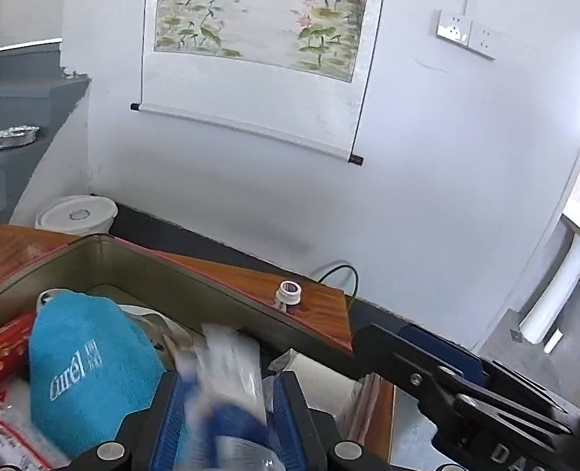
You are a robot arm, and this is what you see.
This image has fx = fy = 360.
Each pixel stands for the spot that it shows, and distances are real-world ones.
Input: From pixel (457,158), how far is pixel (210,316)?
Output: 91.6 centimeters
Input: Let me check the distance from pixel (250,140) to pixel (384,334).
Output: 102.5 centimeters
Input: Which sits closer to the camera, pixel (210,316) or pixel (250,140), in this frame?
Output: pixel (210,316)
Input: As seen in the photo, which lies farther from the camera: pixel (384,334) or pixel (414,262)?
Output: pixel (414,262)
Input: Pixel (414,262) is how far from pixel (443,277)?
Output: 11.5 centimeters
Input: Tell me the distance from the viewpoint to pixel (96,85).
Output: 117.2 centimeters
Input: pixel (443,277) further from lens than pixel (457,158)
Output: yes
